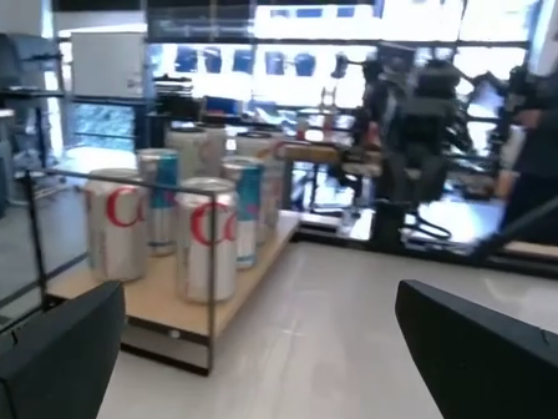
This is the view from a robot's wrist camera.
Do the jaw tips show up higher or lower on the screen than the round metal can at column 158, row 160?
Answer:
Lower
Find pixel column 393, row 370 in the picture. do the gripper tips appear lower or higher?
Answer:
Higher
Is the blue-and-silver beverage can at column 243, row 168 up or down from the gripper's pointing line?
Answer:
Down
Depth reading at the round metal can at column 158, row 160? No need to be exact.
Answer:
0.51 metres
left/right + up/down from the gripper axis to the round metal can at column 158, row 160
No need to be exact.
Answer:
0.10 metres to the left / 0.04 metres down
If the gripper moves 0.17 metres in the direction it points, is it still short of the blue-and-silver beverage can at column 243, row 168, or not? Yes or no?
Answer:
Yes
